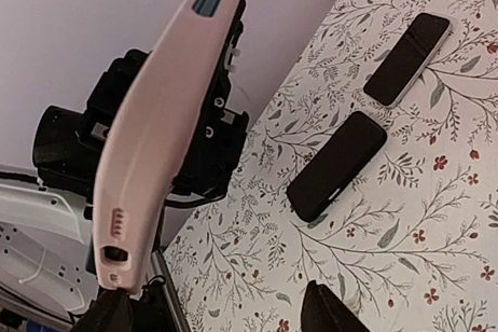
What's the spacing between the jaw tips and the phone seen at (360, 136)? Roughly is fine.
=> roughly 0.38 m
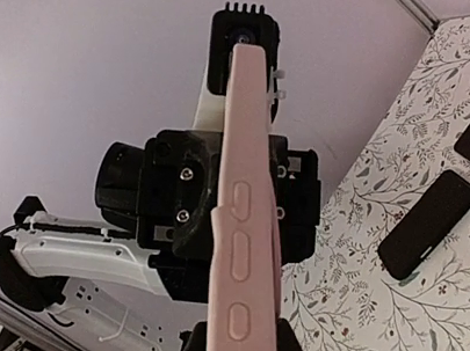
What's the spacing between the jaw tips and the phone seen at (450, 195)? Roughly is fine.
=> roughly 0.44 m
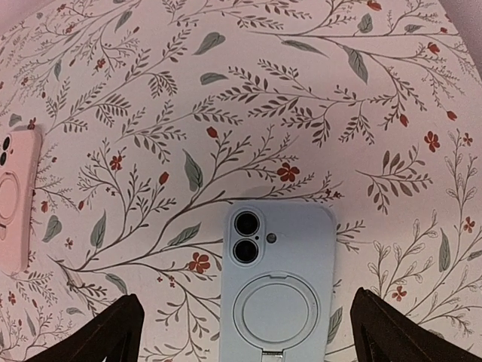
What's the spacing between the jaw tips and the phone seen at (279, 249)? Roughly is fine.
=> roughly 0.07 m
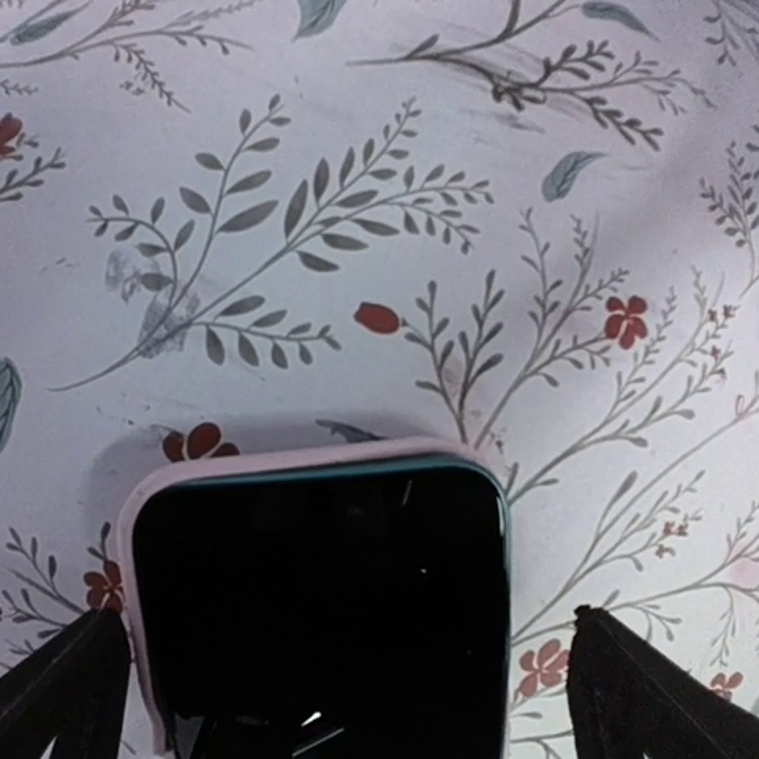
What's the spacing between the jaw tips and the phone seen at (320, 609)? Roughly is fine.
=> roughly 0.01 m
